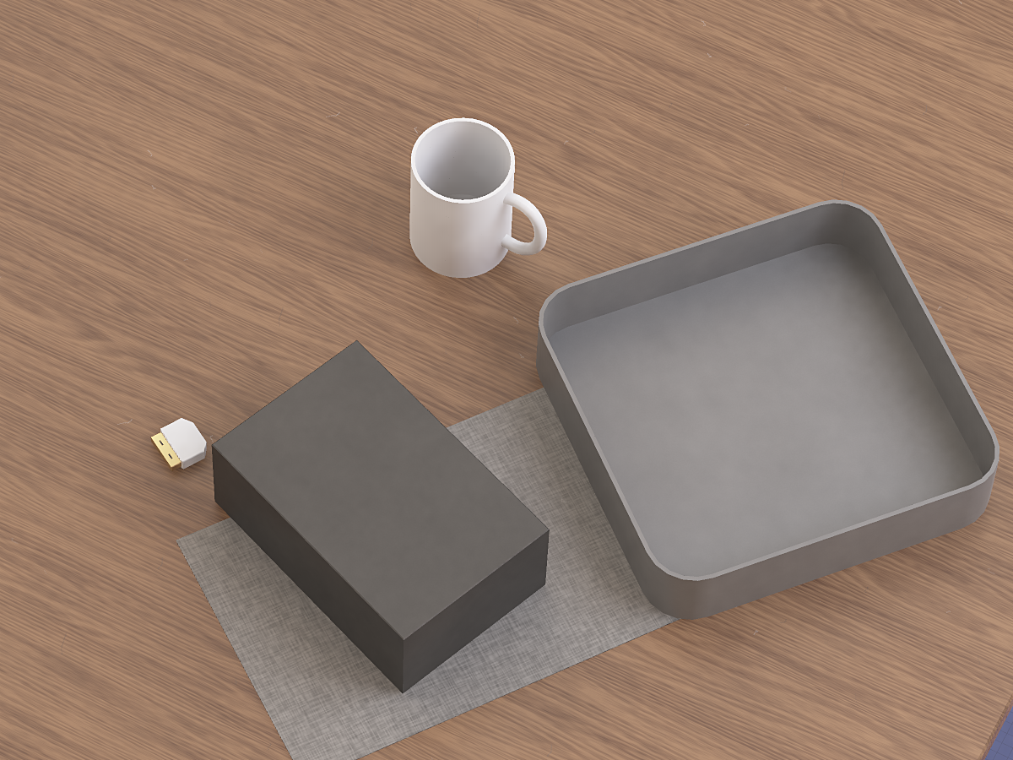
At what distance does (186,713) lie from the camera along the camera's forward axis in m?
3.22

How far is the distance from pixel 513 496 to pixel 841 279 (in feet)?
1.22

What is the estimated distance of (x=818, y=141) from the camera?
3.51 meters

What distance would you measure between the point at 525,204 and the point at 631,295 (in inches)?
4.61

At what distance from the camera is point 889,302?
342.2 centimetres

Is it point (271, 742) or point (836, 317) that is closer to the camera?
point (271, 742)

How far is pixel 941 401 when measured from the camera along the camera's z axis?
11.072 feet

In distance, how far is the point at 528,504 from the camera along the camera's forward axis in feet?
10.89

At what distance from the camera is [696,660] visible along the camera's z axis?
3.25 meters

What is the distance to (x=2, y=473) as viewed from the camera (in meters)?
3.32

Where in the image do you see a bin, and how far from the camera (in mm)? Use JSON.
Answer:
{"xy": [765, 408], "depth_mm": 3367}

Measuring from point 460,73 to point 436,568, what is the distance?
1.702ft

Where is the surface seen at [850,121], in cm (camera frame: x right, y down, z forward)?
(27.9, -21.0, 352.0)

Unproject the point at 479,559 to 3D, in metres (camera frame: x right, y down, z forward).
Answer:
(-0.020, 0.132, 3.194)

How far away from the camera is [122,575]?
3277mm

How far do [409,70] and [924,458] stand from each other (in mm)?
542

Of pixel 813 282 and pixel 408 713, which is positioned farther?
pixel 813 282

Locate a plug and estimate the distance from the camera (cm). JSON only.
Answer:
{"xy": [180, 444], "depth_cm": 332.6}

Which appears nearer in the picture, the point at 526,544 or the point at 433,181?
the point at 526,544
